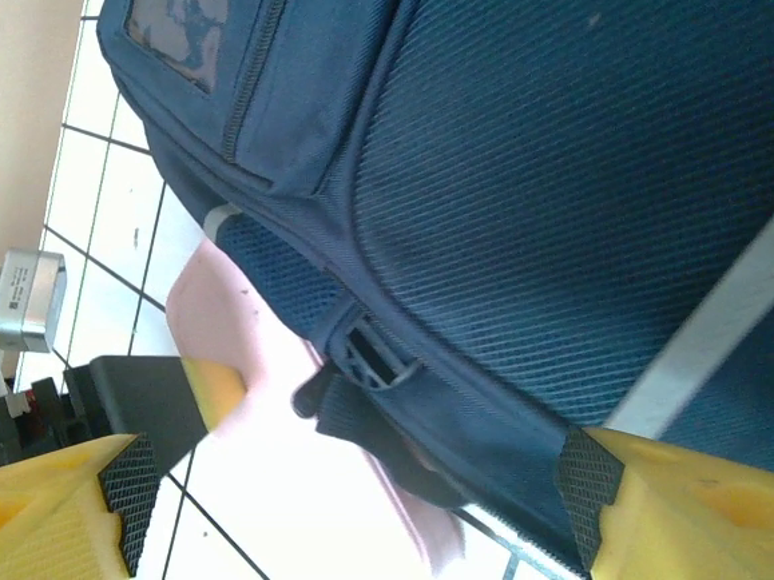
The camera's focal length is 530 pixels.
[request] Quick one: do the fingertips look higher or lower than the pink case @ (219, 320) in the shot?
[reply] Lower.
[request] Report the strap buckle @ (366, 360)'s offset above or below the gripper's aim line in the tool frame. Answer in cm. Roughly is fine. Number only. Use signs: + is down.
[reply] 3
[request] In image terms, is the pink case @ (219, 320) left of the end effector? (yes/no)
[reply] Yes.
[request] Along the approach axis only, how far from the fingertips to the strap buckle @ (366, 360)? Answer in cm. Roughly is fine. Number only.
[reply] 7
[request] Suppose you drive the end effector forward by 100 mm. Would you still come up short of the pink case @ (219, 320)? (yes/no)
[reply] Yes.
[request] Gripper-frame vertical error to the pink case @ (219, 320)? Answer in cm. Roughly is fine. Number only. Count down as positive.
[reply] 9
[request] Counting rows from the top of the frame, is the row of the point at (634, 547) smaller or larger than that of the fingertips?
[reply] Larger.
